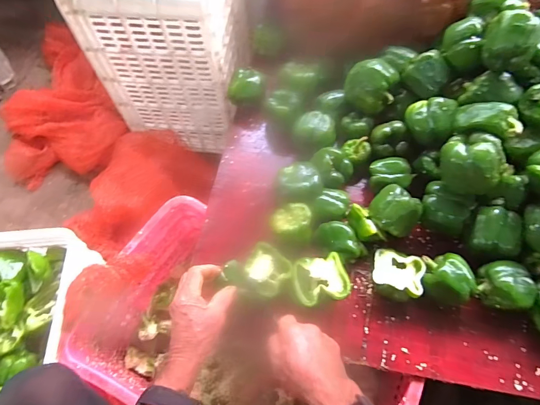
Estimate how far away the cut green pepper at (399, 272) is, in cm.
56.8
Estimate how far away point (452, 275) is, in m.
0.519
